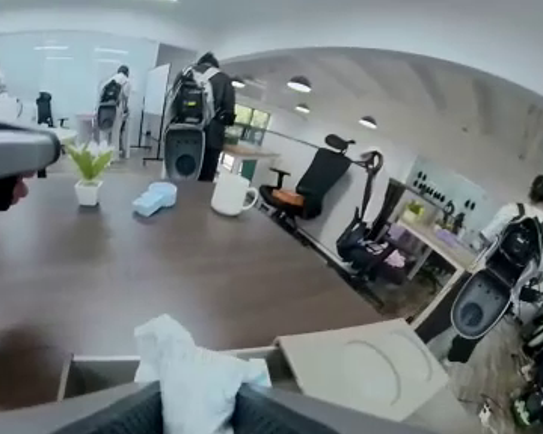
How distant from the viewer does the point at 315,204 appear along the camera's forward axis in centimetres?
222.9

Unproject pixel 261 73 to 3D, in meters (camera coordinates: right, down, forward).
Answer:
(-0.075, -3.364, 5.192)

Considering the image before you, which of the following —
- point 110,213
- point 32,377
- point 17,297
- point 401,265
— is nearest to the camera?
point 32,377

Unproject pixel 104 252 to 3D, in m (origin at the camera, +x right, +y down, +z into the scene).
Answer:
(-0.266, 0.047, 0.299)

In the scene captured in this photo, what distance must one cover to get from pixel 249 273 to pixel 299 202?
72.02 inches

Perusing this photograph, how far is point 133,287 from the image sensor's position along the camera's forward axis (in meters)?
0.261

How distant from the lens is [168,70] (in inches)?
126.56

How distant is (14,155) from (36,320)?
0.193 m

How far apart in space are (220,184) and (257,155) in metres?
1.836

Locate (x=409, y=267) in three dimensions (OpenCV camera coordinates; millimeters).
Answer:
(1988, 621, 3139)

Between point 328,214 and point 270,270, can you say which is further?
point 328,214

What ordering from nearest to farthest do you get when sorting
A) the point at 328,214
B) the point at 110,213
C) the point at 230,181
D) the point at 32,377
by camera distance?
the point at 32,377 → the point at 110,213 → the point at 230,181 → the point at 328,214

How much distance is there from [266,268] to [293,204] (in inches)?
69.66

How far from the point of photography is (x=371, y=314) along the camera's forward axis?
16.98 inches

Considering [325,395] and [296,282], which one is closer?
[325,395]

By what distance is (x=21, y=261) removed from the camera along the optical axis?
203 mm

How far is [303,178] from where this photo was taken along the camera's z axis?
2.504m

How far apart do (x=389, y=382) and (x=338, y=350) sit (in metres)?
0.068

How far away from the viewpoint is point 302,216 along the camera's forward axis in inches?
89.22

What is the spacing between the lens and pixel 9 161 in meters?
0.091

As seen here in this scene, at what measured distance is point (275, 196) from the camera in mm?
2209

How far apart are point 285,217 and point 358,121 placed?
3102mm

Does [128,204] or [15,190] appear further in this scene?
[128,204]
